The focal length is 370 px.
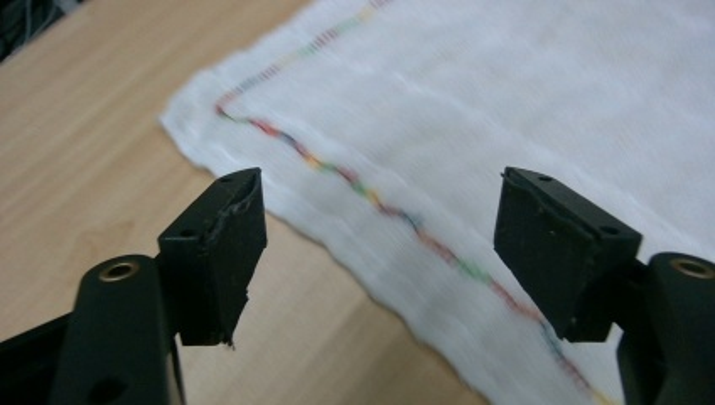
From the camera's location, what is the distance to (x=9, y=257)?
0.178m

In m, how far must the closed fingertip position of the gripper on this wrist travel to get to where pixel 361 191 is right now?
0.053

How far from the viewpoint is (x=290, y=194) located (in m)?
0.166

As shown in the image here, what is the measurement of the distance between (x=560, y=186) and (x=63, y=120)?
0.258 m

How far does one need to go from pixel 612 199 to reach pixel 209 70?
0.692 ft

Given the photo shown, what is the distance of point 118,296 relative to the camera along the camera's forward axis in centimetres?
6.1

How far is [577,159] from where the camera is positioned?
0.495 feet

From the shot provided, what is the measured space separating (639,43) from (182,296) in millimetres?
214

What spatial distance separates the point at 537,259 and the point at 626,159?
9.8cm

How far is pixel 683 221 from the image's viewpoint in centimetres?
13.4

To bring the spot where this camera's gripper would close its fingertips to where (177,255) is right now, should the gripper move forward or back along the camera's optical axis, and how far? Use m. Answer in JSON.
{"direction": "back", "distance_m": 0.039}

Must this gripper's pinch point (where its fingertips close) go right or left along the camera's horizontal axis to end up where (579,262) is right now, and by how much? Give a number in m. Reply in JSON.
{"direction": "right", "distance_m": 0.039}

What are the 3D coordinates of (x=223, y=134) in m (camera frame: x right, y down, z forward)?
(-0.069, -0.035, 0.188)

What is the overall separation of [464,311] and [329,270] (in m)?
0.054

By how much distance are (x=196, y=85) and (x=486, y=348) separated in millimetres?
197

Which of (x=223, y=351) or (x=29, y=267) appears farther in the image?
(x=29, y=267)

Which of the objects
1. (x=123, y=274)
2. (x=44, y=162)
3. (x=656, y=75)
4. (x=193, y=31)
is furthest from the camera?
(x=193, y=31)

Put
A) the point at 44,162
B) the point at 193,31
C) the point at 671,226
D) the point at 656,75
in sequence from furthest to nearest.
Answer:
the point at 193,31
the point at 44,162
the point at 656,75
the point at 671,226

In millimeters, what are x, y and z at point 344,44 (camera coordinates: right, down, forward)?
(-7, -87, 200)

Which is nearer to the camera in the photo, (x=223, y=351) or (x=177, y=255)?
(x=177, y=255)

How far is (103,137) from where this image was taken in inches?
7.94

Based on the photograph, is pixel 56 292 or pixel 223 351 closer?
pixel 223 351

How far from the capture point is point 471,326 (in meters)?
0.131

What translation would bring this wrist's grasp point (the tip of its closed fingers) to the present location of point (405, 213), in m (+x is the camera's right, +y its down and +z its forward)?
(0.015, 0.009, 0.046)

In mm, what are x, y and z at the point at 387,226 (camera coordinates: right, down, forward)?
(12, 10, 152)

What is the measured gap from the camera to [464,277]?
0.455ft

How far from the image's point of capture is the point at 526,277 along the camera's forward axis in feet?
0.292
